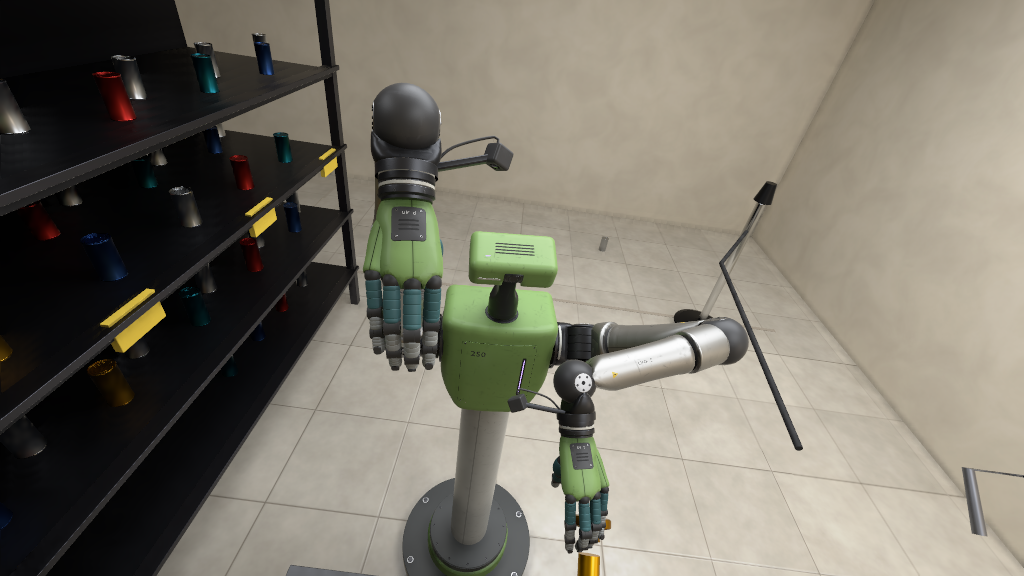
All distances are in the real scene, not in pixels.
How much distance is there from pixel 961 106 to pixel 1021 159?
573 mm

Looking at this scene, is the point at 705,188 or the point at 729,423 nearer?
the point at 729,423

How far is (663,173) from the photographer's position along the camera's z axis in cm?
443.1

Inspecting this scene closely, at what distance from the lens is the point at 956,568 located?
2016mm

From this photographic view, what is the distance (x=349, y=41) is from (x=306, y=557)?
160.27 inches

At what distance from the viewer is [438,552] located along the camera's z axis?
1.66 meters

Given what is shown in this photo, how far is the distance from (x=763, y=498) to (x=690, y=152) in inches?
129.01

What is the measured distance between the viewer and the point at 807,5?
353.5 centimetres

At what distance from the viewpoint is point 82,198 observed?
1.62 metres

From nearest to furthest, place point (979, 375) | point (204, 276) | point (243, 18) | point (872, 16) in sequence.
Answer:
point (204, 276) < point (979, 375) < point (872, 16) < point (243, 18)

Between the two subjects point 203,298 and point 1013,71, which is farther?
point 1013,71

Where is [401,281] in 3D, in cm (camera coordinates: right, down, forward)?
(-10.7, -0.6, 40.8)

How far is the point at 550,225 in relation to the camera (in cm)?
437.2

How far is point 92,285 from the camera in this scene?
1245 mm

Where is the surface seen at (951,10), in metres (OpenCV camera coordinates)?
(2.928, -1.849, 2.821)

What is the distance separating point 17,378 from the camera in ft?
3.19

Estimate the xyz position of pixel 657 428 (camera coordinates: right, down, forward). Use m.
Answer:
(0.844, 0.815, 2.456)

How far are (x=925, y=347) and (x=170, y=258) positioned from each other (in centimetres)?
398.1

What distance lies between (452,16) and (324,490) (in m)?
3.80

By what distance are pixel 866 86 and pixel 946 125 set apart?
36.03 inches

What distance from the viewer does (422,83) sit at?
13.366 ft

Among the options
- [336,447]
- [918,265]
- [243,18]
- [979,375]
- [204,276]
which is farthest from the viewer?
[243,18]

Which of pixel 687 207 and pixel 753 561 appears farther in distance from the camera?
pixel 687 207
